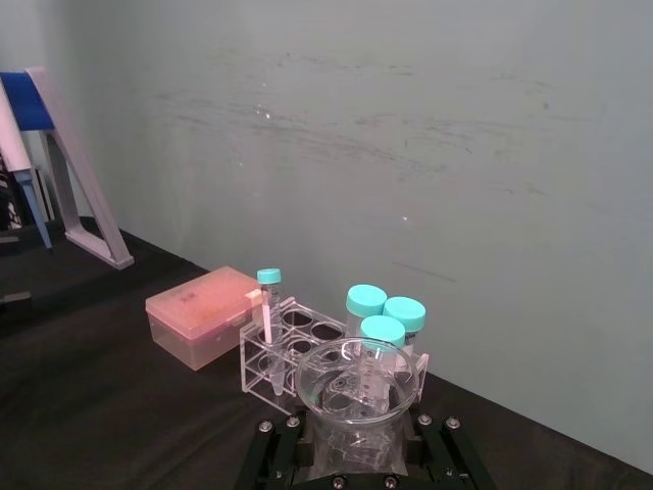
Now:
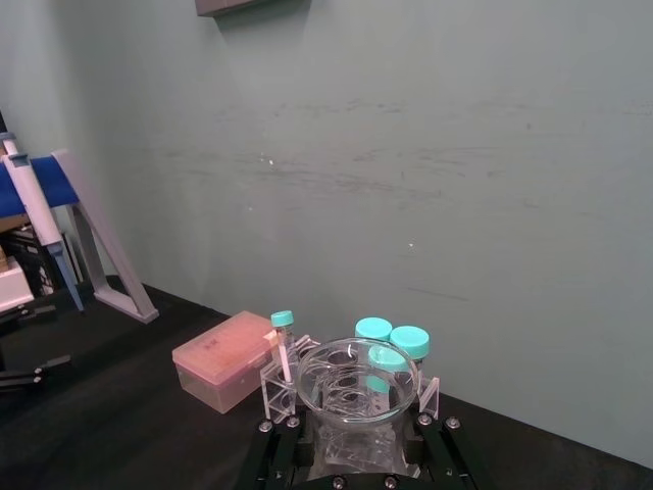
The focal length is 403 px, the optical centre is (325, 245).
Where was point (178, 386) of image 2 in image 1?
[148, 337]
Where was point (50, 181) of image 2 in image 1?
[22, 101]
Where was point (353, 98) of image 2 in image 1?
[364, 55]
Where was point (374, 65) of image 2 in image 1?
[391, 21]
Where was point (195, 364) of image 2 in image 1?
[169, 316]
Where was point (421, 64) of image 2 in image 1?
[442, 26]
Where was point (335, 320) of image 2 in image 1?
[316, 287]
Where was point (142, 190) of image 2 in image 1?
[126, 131]
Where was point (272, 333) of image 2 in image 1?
[256, 292]
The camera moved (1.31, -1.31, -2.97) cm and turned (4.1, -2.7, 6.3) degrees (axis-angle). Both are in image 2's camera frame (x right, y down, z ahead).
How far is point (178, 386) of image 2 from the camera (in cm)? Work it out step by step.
Same point in image 1: (148, 337)
Lens distortion: small
With the camera's turn undone = (148, 337) rotated by (-4.1, 2.7, -6.3) degrees = (179, 384)
Shift in y = 384 - 386 = -2 px, too small to triangulate
Depth by eye ~ 49.1 cm
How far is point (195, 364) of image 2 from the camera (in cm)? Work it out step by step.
Same point in image 1: (169, 316)
Lens distortion: small
With the camera's turn undone = (169, 316) rotated by (-4.1, 2.7, -6.3) degrees = (198, 360)
Shift in y = 360 - 364 = -4 px, too small to triangulate
Depth by eye ~ 44.5 cm
